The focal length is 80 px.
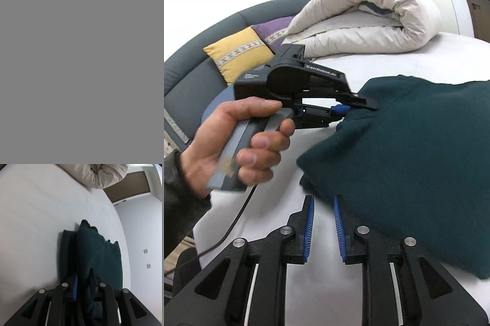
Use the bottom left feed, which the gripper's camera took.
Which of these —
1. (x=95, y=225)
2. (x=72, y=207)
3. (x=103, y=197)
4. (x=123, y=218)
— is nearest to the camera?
(x=72, y=207)

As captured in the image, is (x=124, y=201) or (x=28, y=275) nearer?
(x=28, y=275)

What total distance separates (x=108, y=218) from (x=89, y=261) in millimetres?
431

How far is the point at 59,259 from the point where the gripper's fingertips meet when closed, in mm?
46

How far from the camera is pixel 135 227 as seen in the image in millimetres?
1520

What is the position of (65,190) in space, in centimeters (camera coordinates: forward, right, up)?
(17.9, -4.7, 16.0)

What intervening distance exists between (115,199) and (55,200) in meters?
2.795

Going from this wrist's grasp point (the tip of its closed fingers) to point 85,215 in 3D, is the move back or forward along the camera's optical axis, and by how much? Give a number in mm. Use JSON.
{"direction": "forward", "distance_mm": 97}

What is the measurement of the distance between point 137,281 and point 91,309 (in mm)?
1559

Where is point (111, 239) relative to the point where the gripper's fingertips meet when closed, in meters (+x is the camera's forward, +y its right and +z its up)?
(0.246, 0.157, 0.075)

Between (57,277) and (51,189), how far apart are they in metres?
0.189

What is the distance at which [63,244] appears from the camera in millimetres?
117

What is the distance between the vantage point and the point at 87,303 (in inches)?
3.22

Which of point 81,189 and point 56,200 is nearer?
point 56,200

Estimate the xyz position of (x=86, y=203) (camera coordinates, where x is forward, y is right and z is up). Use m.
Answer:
(0.262, 0.021, 0.157)

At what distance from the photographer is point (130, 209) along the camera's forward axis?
180.4cm

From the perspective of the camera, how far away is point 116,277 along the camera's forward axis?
6.83 inches

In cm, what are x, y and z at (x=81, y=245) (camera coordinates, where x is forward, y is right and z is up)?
(11.0, 0.1, -0.1)

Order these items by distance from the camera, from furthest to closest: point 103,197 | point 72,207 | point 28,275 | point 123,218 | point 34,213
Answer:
point 123,218 → point 103,197 → point 72,207 → point 34,213 → point 28,275

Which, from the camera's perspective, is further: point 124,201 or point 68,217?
point 124,201

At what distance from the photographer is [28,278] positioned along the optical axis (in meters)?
0.069

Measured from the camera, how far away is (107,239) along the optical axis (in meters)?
0.324

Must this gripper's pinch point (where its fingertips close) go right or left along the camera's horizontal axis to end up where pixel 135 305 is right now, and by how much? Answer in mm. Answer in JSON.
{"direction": "right", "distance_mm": 45}

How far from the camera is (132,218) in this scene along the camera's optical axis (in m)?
1.668

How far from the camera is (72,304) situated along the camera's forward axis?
8.6 centimetres

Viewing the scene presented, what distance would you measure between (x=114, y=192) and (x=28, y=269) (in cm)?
281.3
